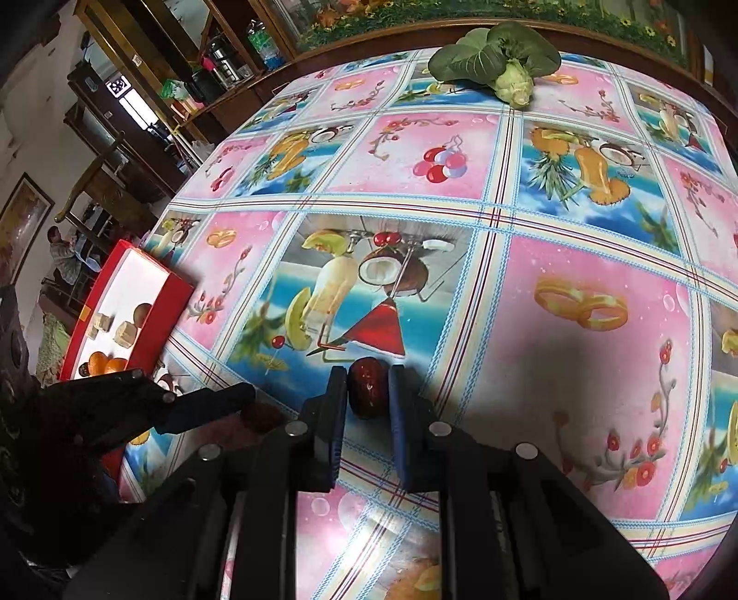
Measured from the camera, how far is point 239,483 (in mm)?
64

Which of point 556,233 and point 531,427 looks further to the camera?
point 556,233

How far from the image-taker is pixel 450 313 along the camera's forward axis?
134mm

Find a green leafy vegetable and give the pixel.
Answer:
[500, 60]

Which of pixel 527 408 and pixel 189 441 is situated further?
pixel 189 441

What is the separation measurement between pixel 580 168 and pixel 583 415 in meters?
0.166

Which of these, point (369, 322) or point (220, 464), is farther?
point (369, 322)

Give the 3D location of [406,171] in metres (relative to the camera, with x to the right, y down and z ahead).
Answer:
(0.030, -0.099, 0.194)

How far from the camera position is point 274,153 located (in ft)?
0.972

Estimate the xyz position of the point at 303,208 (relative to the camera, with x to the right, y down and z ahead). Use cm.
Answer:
(-5.0, -7.6, 21.4)

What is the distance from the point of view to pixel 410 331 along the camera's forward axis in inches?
5.40

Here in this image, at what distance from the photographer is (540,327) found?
114 millimetres

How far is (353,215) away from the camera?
0.189 m

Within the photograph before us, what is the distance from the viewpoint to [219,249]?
0.783 ft

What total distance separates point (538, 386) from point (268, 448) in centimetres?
10.8

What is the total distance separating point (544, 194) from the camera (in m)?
0.144

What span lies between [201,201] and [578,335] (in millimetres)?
410
